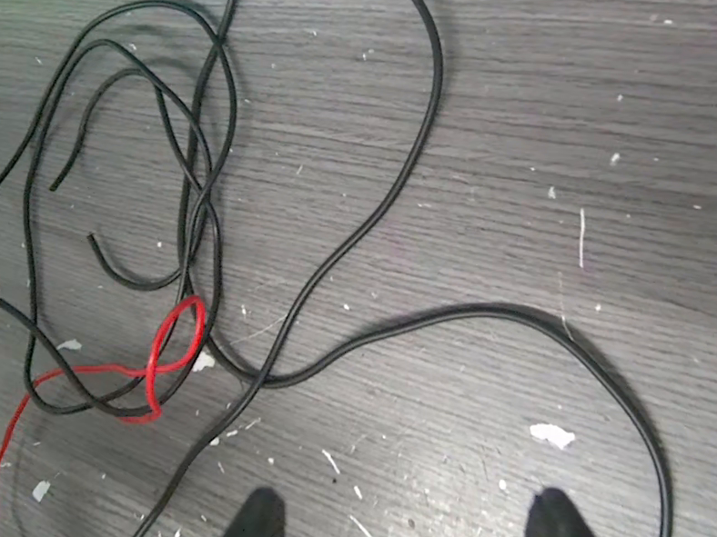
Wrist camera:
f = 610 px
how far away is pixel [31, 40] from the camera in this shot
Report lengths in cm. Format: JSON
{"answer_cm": 30.1}
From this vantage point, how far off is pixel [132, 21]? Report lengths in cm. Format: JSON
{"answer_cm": 27.0}
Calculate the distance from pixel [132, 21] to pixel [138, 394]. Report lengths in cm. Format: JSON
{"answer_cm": 15.0}
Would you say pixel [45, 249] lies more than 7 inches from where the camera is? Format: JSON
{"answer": true}
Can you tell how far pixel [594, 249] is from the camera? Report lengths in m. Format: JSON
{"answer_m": 0.182}
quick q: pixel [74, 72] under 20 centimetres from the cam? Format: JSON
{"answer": false}
